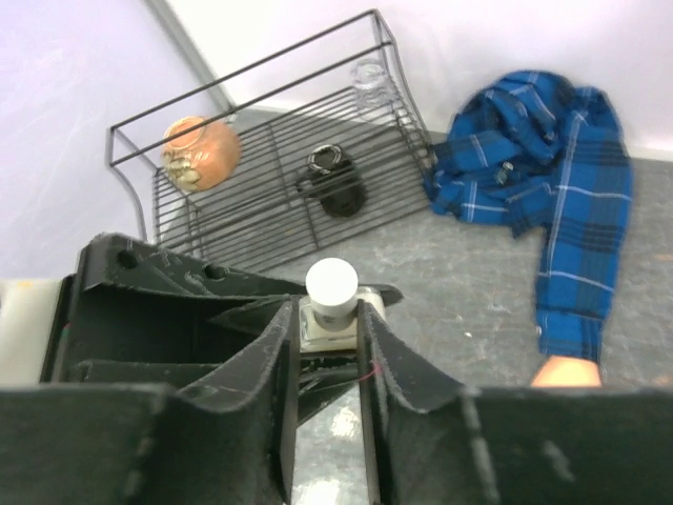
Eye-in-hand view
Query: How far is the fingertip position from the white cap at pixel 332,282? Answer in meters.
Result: about 0.02 meters
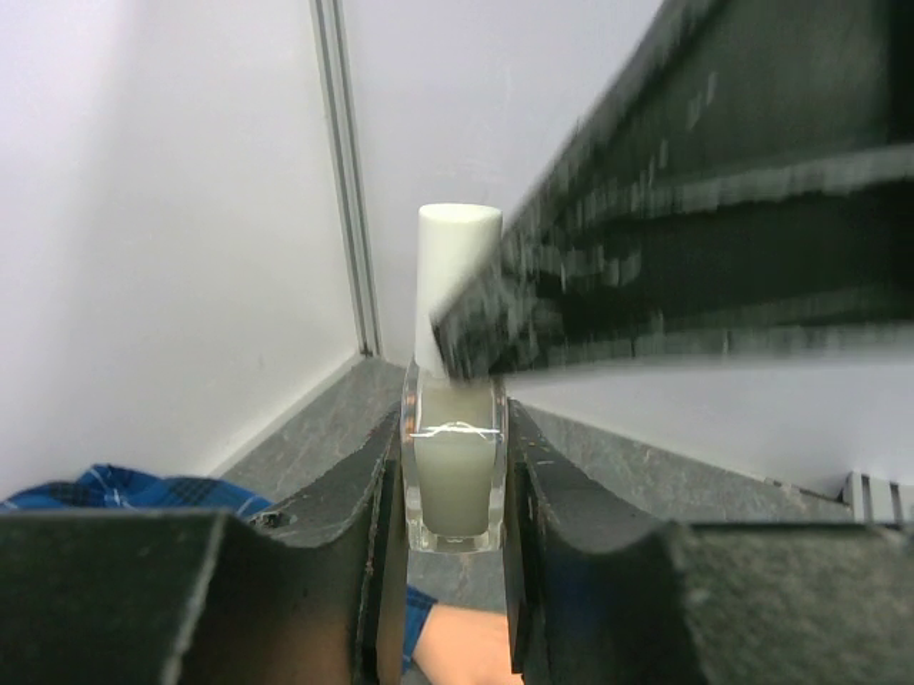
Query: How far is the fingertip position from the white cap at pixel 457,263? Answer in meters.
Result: about 0.06 meters
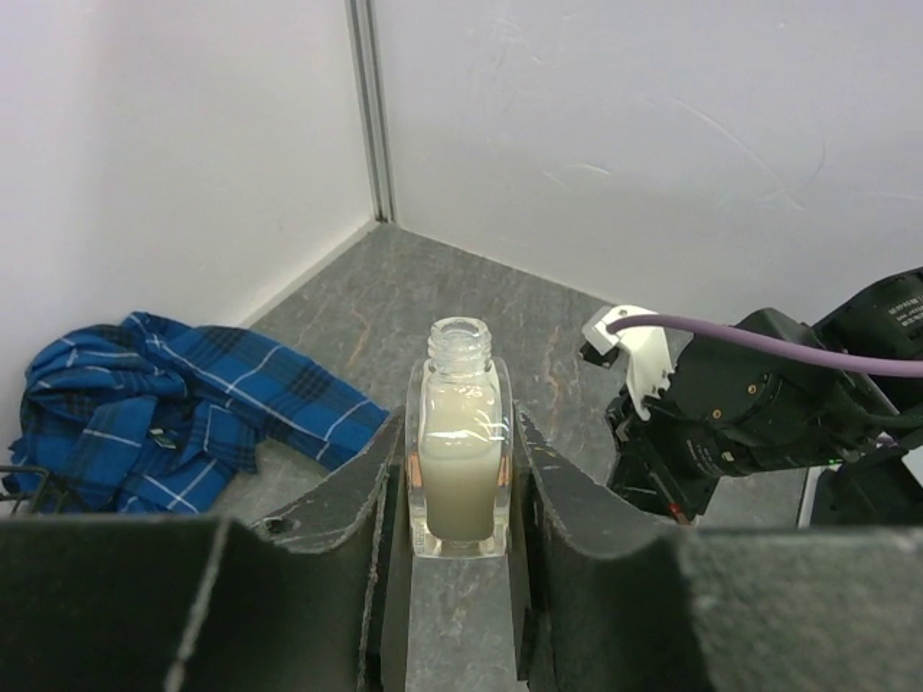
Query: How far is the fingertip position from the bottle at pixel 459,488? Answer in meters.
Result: about 0.04 meters
